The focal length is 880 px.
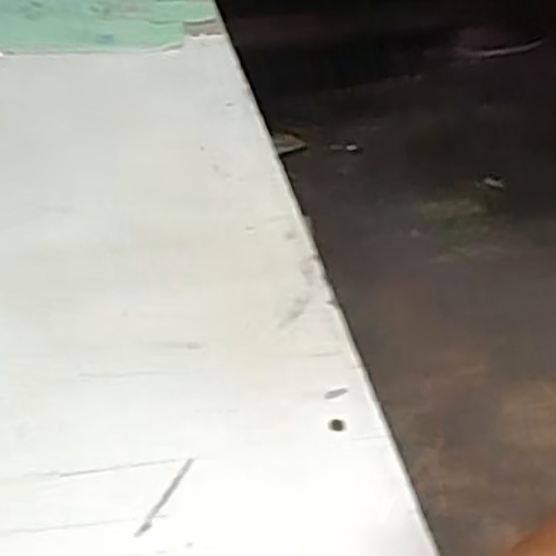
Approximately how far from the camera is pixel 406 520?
0.465m

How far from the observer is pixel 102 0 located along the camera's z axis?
88.4cm

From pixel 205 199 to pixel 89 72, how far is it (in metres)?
0.210

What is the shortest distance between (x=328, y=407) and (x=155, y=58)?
0.421m

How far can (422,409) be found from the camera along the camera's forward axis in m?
1.378

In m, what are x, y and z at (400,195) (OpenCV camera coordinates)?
(0.236, -0.159, 1.687)

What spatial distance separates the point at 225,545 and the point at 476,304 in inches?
47.59

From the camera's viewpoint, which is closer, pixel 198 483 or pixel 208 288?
pixel 198 483

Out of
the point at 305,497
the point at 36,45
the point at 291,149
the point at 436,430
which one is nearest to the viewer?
the point at 305,497

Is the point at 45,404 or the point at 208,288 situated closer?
the point at 45,404

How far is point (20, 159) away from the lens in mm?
676

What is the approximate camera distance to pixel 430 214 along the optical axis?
166.7cm

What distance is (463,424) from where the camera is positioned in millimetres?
1357

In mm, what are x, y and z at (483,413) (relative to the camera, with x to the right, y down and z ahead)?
(320, 211, 1354)

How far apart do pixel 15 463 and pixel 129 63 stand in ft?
1.407

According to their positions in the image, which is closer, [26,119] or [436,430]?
[26,119]

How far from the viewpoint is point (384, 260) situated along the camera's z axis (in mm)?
1569

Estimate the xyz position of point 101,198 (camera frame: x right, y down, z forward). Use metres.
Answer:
(-0.128, -0.058, 0.647)

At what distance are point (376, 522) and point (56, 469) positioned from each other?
0.175 meters

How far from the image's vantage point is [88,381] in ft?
1.721

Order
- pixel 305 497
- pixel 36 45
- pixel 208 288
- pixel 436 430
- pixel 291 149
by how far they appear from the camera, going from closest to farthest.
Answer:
pixel 305 497 < pixel 208 288 < pixel 36 45 < pixel 436 430 < pixel 291 149

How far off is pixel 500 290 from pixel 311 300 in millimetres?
1097

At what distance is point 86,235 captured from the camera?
0.612 m
